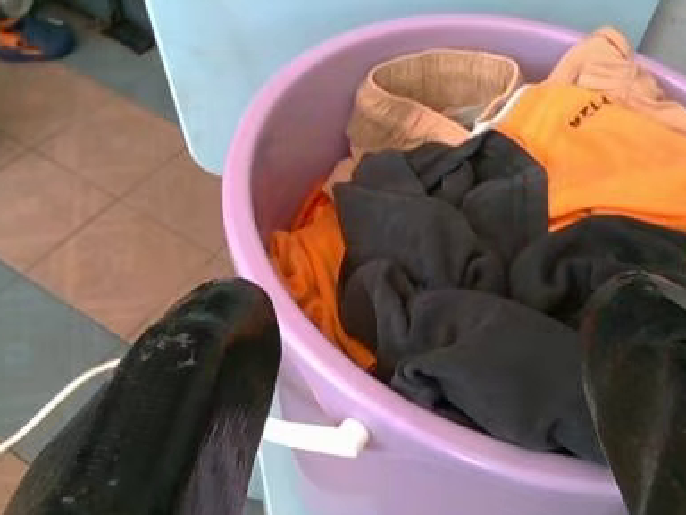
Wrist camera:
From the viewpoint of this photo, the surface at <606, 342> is 0.09 meters away.
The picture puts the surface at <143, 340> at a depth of 0.08 meters.
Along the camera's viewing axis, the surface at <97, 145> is 1.17 meters out.
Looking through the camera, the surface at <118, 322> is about 0.99 meters away.
